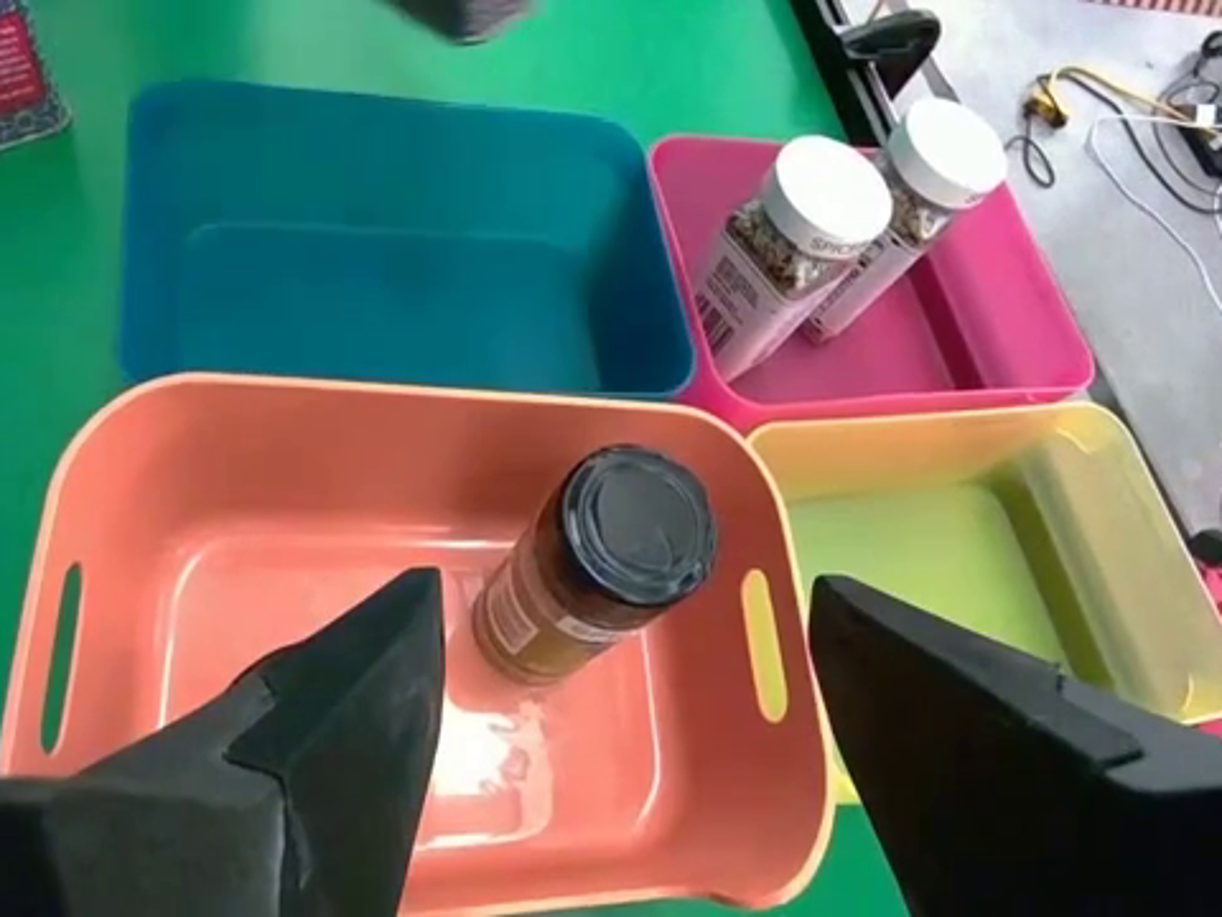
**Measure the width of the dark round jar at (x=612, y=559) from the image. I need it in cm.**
4.1

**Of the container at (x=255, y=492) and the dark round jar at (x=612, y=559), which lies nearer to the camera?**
dark round jar

